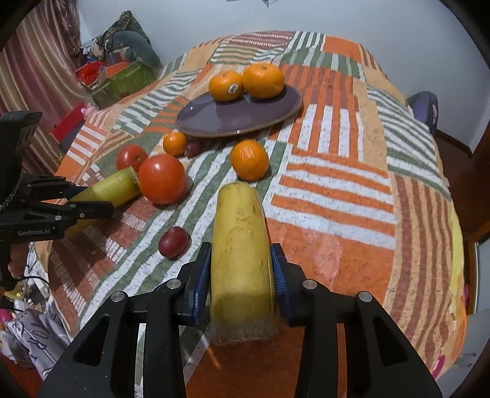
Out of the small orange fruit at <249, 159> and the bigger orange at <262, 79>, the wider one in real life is the bigger orange.
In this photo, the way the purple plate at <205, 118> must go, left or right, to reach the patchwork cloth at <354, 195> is right.
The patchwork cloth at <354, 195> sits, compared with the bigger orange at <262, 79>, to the right in the photo.
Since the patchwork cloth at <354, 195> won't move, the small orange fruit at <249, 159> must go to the right in the image to meet it.
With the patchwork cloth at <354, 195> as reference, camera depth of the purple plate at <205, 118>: farther.
